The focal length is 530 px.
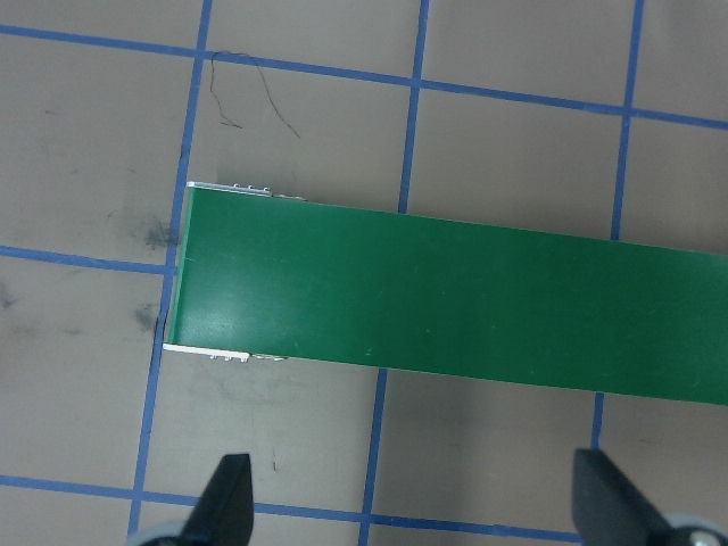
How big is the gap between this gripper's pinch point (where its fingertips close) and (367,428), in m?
0.421

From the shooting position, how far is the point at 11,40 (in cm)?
57.1

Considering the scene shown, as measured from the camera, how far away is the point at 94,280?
1.842 ft

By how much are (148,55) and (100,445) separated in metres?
0.424

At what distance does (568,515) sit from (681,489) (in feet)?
0.432

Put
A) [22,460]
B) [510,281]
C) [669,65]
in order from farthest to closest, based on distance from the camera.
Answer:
[669,65] → [22,460] → [510,281]

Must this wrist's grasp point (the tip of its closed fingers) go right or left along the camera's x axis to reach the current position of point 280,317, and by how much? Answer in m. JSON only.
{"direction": "left", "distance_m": 0.096}

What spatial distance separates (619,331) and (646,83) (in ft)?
0.982

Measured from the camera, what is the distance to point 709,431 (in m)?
0.584

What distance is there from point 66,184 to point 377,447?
1.437 feet

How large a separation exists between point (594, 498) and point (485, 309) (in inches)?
14.95

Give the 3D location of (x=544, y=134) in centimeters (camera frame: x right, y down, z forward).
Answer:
(19.8, -15.5, 59.4)

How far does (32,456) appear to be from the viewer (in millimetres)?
548

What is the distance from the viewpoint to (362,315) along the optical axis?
50.1cm

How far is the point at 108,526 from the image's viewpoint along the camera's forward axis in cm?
54.8

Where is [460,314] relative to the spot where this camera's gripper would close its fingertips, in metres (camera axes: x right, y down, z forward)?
(0.076, -0.018, 0.345)

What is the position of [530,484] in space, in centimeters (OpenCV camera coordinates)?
(17.6, 23.0, 57.1)

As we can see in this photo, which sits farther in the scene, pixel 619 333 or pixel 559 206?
pixel 559 206

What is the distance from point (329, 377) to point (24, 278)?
341 millimetres

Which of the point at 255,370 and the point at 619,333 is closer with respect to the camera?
the point at 619,333

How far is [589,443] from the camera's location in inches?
22.71

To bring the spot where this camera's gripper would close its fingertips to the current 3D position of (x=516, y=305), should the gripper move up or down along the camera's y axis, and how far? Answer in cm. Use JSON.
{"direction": "up", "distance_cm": 2.6}

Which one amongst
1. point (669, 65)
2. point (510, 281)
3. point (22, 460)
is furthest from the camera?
point (669, 65)

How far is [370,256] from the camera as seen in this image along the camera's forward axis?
505 mm

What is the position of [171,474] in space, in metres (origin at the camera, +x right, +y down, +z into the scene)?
(-0.209, 0.214, 0.554)

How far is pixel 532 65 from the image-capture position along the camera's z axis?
0.598 m

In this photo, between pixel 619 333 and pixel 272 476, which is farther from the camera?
pixel 272 476
